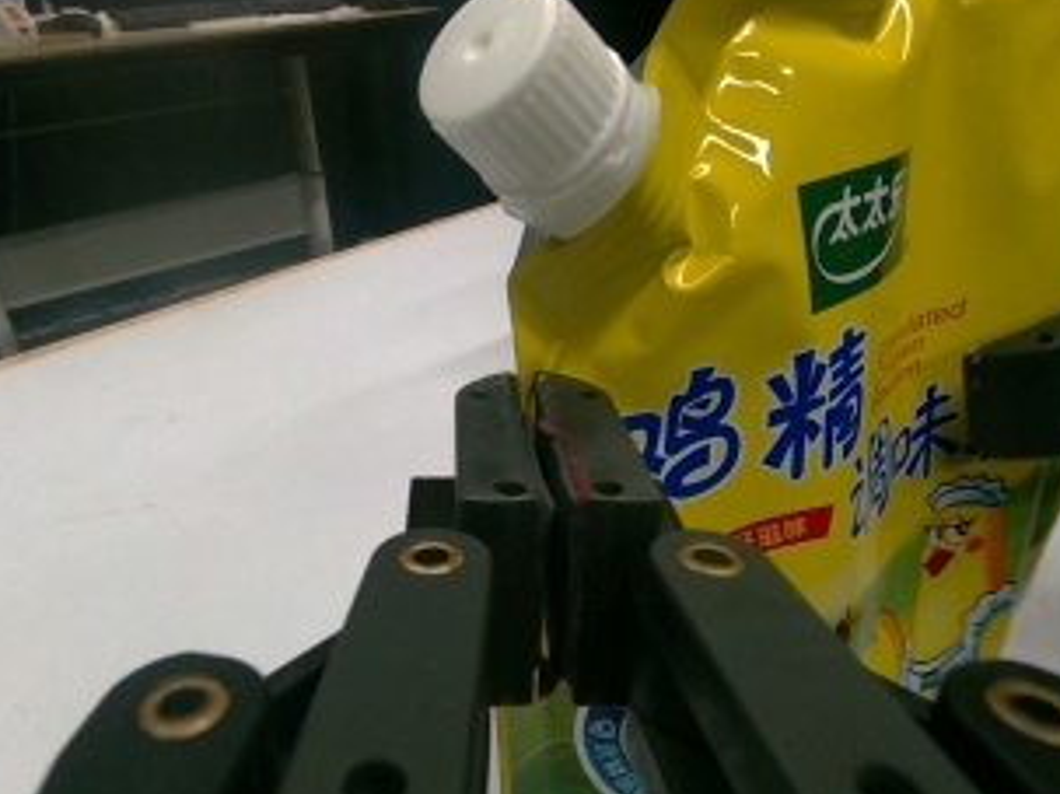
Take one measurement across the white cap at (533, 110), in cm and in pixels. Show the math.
True span ≈ 2.2 cm
Edges: (475, 167), (604, 43)
Span in the image = sqrt((604 - 475)^2 + (167 - 43)^2) = 179 px
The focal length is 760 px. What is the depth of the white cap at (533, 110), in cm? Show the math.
Distance = focal length * true span / span in the image = 760 * 2.2 / 179 = 9.3 cm
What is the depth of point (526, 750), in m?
0.118
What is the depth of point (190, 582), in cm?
28.1
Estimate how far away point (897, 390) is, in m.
0.133
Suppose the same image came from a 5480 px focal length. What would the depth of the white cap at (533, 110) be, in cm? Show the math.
Distance = focal length * true span / span in the image = 5480 * 2.2 / 179 = 67.4 cm
